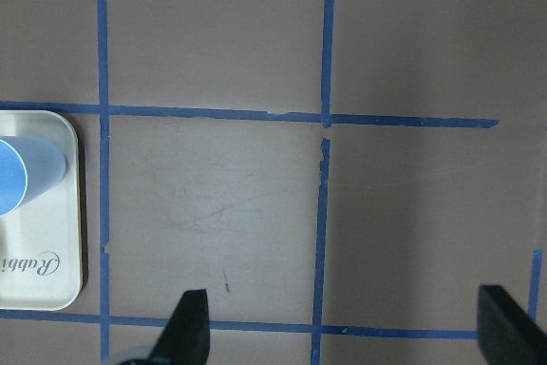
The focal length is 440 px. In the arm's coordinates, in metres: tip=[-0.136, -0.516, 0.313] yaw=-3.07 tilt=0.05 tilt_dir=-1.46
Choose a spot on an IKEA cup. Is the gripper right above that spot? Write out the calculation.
IKEA cup: pixel (32, 163)
Where the gripper would land: (321, 174)
Gap right in the image ≈ -0.271 m
Gap up in the image ≈ 0.025 m
Image right, in the arm's axes = (cos(yaw), sin(yaw)) = (cos(-3.07), sin(-3.07)) = (-0.997, -0.072)
Image up, in the arm's axes = (-sin(yaw), cos(yaw)) = (0.072, -0.997)
Move = gap right × image right + gap up × image up = -0.271 × (-0.997, -0.072) + 0.025 × (0.072, -0.997) = (0.272, -0.005) m
Target = tip + move = (-0.136, -0.516) + (0.272, -0.005) = (0.136, -0.521) m
Length of the move = √(0.272² + (-0.005)²) = 0.272 m
Lined up (within 0.02 m)? 0.272 ≥ 0.02, so no
